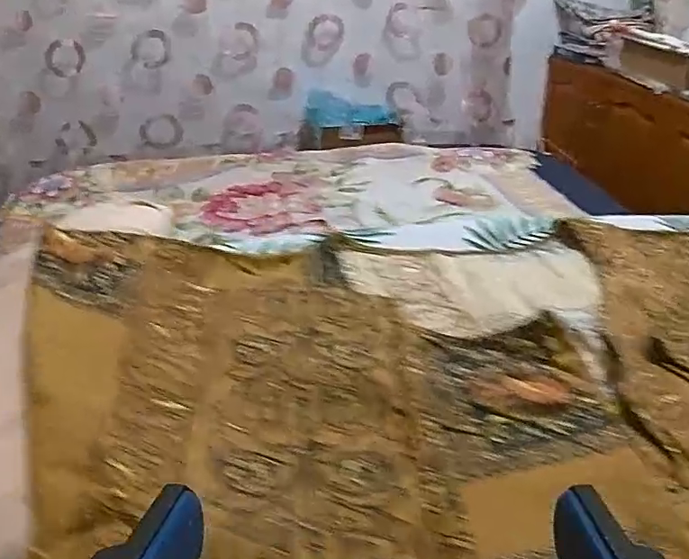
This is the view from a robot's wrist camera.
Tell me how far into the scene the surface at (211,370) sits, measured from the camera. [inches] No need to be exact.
about 9 in

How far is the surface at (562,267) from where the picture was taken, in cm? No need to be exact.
about 36 cm

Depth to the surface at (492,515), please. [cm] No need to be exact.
about 19 cm

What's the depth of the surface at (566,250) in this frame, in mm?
about 378 mm

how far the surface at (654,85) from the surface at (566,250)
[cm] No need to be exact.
about 161 cm

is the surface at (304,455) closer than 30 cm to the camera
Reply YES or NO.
YES

